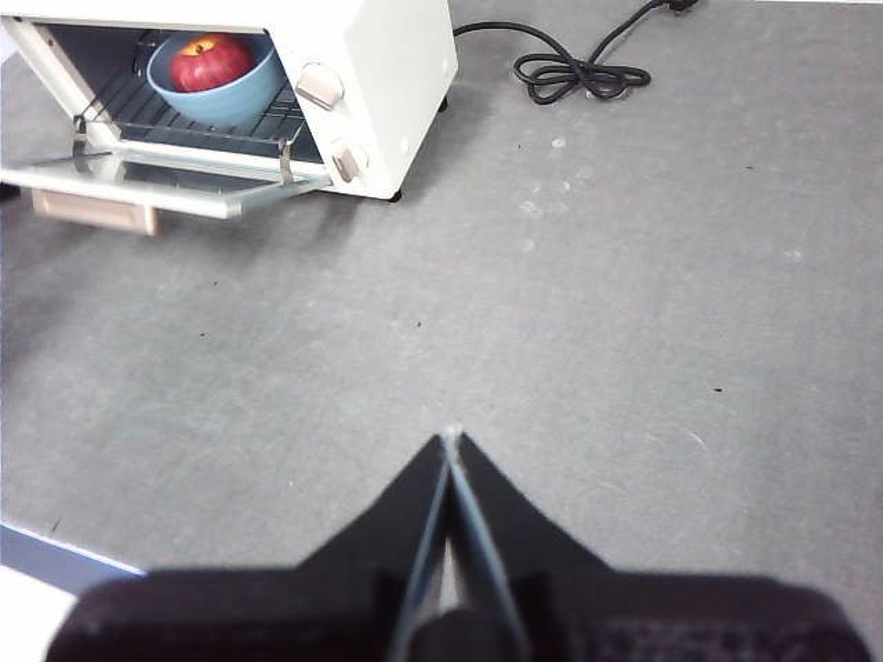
Would tapping the blue bowl at x=237, y=102 from the right move it closer to the middle of the image?
1: yes 2: no
Answer:
2: no
From which side should air be blown at the apple to move it toward the photo's middle, left or right?
1: right 2: left
Answer:
2: left
